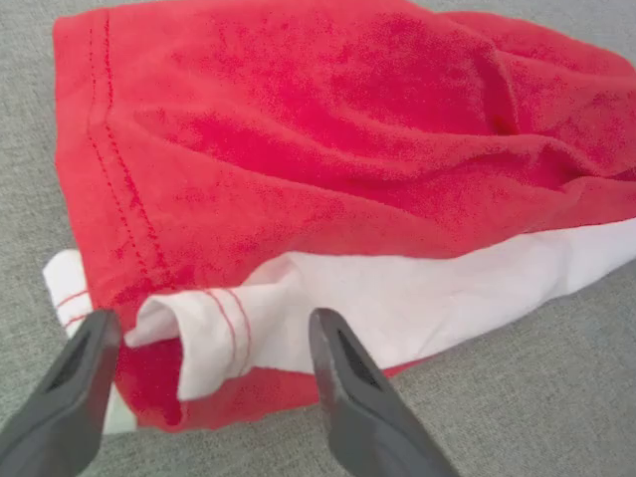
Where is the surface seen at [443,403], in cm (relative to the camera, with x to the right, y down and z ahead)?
(4.1, 5.5, 17.0)

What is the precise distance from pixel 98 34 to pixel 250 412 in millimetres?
132

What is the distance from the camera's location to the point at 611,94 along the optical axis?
0.744 feet

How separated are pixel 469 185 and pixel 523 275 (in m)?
0.040

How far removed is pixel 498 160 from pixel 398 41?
0.058m

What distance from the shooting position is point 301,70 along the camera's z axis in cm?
16.4

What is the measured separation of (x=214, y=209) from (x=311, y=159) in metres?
0.039

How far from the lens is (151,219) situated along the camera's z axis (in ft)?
0.424

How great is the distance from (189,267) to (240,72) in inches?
2.71

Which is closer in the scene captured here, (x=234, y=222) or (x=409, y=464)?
(x=409, y=464)

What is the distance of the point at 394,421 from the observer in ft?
0.247

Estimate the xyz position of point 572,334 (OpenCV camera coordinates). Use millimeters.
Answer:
(99, 38, 211)

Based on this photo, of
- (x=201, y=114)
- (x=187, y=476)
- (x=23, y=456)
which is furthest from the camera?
(x=201, y=114)

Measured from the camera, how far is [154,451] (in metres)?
0.125

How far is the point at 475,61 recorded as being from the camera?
7.55 inches

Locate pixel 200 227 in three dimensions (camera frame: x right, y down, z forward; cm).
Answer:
(-3.2, -0.3, 13.3)

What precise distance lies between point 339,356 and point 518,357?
126 millimetres

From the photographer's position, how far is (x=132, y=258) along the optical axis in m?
0.125

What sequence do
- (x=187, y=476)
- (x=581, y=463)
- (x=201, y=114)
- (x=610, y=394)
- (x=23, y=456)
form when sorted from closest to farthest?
(x=23, y=456) < (x=187, y=476) < (x=201, y=114) < (x=581, y=463) < (x=610, y=394)

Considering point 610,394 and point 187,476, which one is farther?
point 610,394

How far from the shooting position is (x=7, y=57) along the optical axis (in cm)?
17.2

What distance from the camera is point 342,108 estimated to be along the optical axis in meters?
0.169

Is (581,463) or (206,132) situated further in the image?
(581,463)
